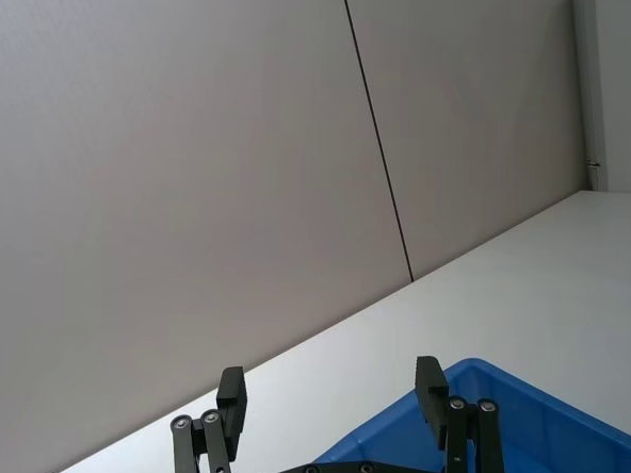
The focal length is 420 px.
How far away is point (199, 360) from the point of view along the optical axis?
20.45 inches

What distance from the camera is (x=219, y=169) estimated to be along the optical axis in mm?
496

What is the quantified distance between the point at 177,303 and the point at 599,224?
25.22 inches

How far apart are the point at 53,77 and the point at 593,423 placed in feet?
1.746

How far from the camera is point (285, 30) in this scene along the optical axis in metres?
0.506

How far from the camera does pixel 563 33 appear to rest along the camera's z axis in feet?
2.305

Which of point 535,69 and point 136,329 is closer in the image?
point 136,329

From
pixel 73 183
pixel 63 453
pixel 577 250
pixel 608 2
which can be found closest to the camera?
pixel 73 183

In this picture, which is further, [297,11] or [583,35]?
[583,35]

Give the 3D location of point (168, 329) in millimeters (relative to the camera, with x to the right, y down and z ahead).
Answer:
(-174, 111, 495)

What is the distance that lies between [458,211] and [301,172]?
28.7 cm

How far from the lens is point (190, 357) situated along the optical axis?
1.682 ft

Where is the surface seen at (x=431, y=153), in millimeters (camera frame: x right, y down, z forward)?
(174, -124, 634)

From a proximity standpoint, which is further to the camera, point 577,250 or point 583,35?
point 583,35

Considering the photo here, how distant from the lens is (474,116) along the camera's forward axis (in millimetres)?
656

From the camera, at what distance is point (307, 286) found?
577 millimetres

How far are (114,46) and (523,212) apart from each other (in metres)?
0.675

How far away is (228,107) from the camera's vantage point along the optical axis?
490 millimetres

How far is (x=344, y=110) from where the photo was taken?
559 millimetres

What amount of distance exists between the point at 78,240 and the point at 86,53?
19.1 centimetres

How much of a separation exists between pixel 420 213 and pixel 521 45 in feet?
1.048

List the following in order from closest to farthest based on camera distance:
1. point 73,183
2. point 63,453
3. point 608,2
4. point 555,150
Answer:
1. point 73,183
2. point 63,453
3. point 608,2
4. point 555,150

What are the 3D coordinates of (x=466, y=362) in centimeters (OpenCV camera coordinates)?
(12.3, 10.4, 34.5)
